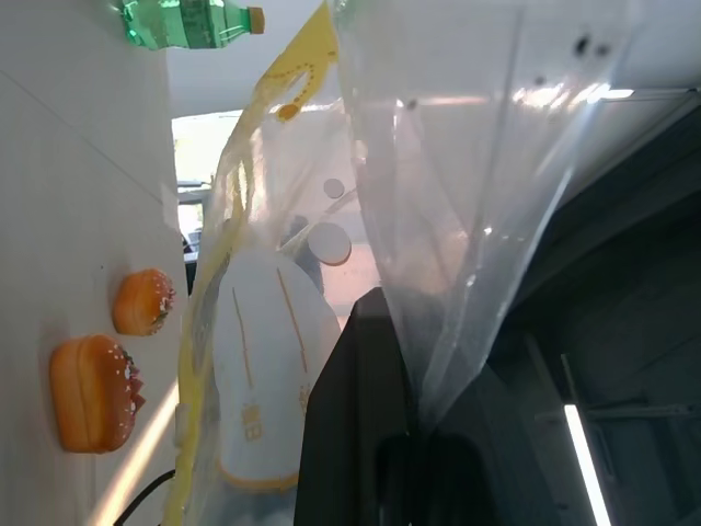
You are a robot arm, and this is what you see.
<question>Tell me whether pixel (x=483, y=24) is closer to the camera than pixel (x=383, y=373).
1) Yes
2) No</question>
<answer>2)</answer>
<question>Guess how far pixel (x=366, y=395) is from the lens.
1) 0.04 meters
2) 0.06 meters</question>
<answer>2)</answer>
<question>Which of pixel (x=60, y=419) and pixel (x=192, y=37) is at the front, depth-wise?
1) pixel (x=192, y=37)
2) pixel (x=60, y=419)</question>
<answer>2)</answer>
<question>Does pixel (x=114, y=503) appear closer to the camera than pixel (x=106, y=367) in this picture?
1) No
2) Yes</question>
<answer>1)</answer>
